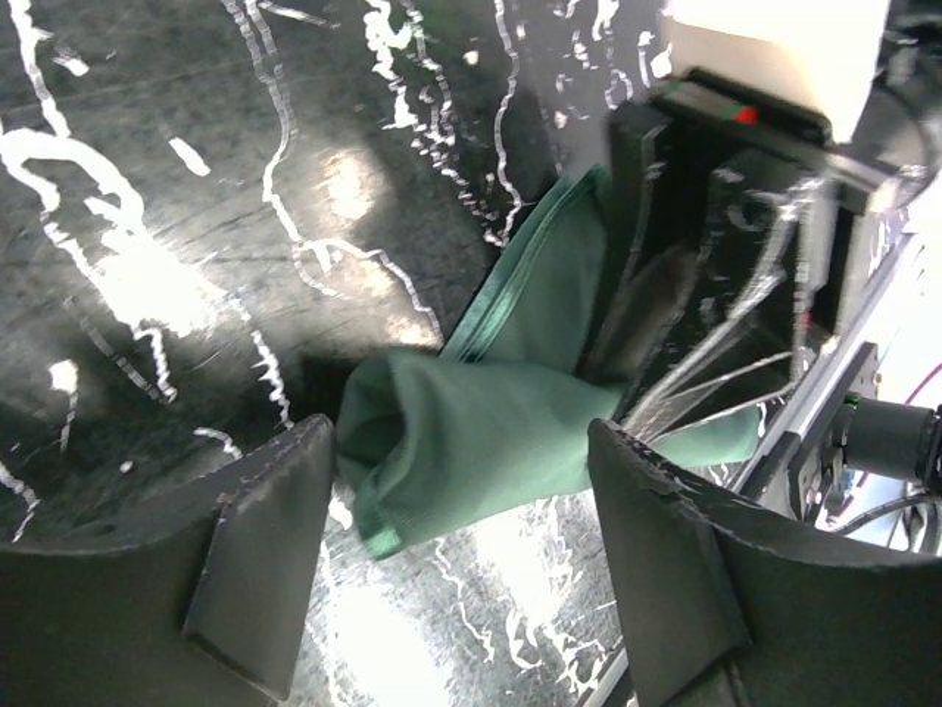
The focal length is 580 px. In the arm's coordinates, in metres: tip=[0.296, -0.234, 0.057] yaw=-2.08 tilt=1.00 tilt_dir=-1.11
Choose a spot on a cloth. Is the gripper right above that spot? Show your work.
Cloth: at (459, 435)
Where the gripper would land: (415, 419)
Gap right in the picture: about 0.010 m
Gap up in the picture: about -0.004 m
Picture right, in the arm's axes = (cos(yaw), sin(yaw)) = (cos(-2.08), sin(-2.08)) = (-0.487, -0.873)
Picture up, in the arm's axes = (-sin(yaw), cos(yaw)) = (0.873, -0.487)
Move = gap right * picture right + gap up * picture up = 0.010 * (-0.487, -0.873) + (-0.004) * (0.873, -0.487) = (-0.008, -0.007) m
Goal = tip + move = (0.296, -0.234) + (-0.008, -0.007) = (0.288, -0.241) m
Distance to move = sqrt((-0.008)^2 + (-0.007)^2) = 0.011 m
Lined up (within 0.02 m)? 0.011 < 0.02, so yes
